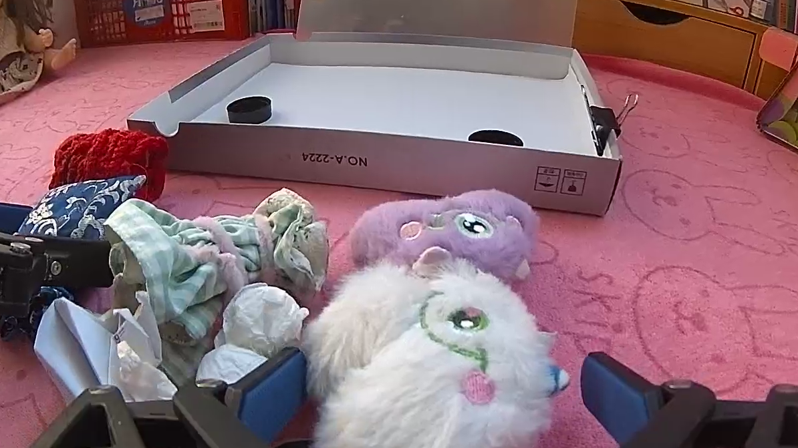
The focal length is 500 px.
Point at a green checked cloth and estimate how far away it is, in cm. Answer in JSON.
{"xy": [188, 265], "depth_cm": 14.1}
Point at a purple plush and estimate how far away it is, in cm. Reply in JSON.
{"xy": [489, 229], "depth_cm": 19.1}
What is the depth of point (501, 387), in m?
0.126
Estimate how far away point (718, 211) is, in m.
0.276
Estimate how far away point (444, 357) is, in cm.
13.2
